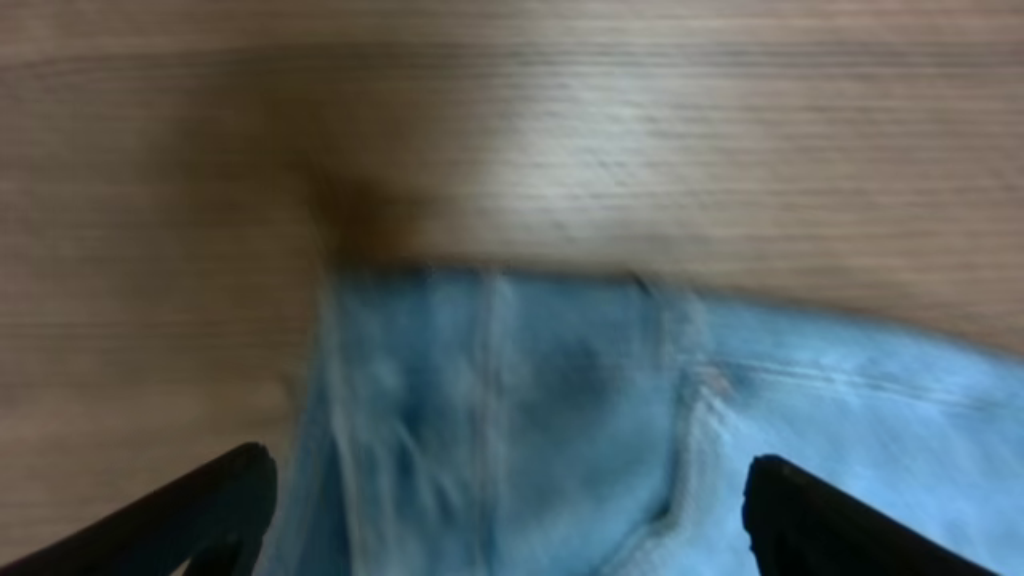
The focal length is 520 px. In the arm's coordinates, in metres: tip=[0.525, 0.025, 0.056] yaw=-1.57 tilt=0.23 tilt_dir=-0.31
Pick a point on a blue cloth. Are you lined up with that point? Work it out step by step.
Blue cloth: at (546, 410)
Spot straight below the gripper: (495, 353)
Error right in the picture ≈ 0.016 m
Error up in the picture ≈ -0.019 m
Picture right, in the arm's axes = (cos(yaw), sin(yaw)) = (cos(-1.57), sin(-1.57)) = (0.001, -1.000)
Picture up, in the arm's axes = (-sin(yaw), cos(yaw)) = (1.000, 0.001)
Move = error right × picture right + error up × picture up = 0.016 × (0.001, -1.000) + (-0.019) × (1.000, 0.001) = (-0.019, -0.016) m
Goal = tip + move = (0.525, 0.025) + (-0.019, -0.016) = (0.506, 0.009) m
Length of the move = √((-0.019)² + (-0.016)²) = 0.025 m
Lined up (within 0.02 m)? 0.025 ≥ 0.02, so no
